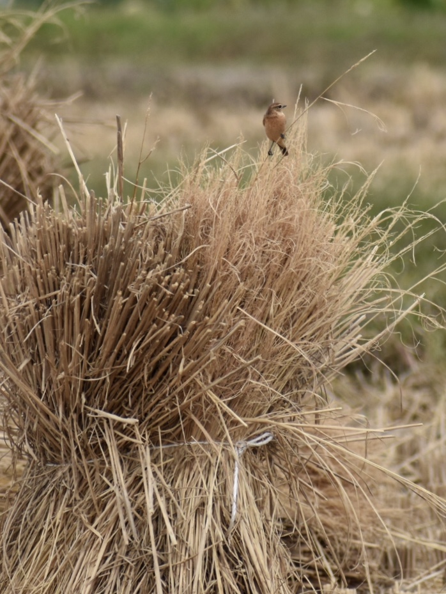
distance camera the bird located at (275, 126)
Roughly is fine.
The depth is 9 ft.

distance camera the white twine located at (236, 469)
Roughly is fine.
The depth is 8 ft.

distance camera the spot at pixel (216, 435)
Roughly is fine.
The depth is 8 ft.

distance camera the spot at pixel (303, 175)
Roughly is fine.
The depth is 9 ft.

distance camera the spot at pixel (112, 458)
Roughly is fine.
The depth is 8 ft.

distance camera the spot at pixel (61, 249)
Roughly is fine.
The depth is 8 ft.

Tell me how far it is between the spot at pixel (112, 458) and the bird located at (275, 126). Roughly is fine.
That's roughly 3 ft.

